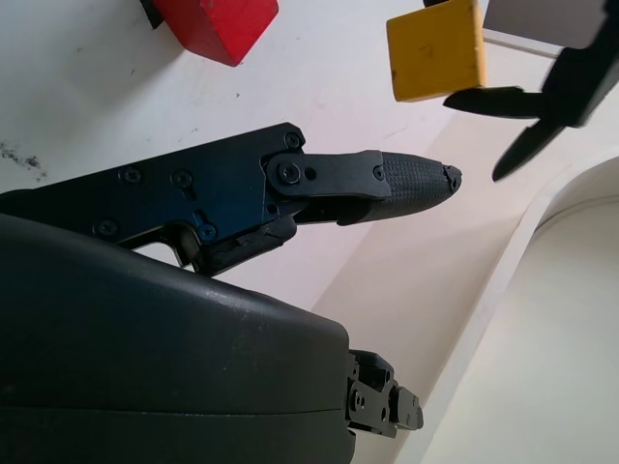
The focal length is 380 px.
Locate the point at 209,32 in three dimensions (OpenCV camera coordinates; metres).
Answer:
(-0.060, -0.112, 0.210)

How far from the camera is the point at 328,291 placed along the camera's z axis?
84.1 centimetres

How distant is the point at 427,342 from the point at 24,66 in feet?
2.54

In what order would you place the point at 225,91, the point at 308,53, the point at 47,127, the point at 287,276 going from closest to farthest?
the point at 47,127
the point at 225,91
the point at 308,53
the point at 287,276

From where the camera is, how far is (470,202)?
95.8 centimetres

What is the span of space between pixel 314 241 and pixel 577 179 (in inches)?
28.25

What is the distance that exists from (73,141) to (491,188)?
97.0 centimetres

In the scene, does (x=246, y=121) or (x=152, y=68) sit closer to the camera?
(x=152, y=68)

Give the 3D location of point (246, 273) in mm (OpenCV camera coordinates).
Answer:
(-87, 49, 464)

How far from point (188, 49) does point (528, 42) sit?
132.4 centimetres

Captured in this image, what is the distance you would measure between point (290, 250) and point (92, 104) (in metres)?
0.38

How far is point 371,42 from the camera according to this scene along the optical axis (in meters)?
0.46

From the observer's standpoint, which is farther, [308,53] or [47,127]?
[308,53]

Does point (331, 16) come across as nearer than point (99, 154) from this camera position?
No

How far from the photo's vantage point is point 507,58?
1183 millimetres

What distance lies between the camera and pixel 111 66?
0.20 m

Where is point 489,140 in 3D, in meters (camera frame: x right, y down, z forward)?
(0.473, -0.254, 1.038)

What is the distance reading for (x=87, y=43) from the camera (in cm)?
18.9

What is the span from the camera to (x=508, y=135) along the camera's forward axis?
104.5 centimetres

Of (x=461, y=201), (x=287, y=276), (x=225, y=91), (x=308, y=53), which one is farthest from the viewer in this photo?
(x=461, y=201)

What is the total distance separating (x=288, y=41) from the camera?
32.6 centimetres

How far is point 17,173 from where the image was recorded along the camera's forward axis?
18.7 cm

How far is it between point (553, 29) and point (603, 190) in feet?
2.06
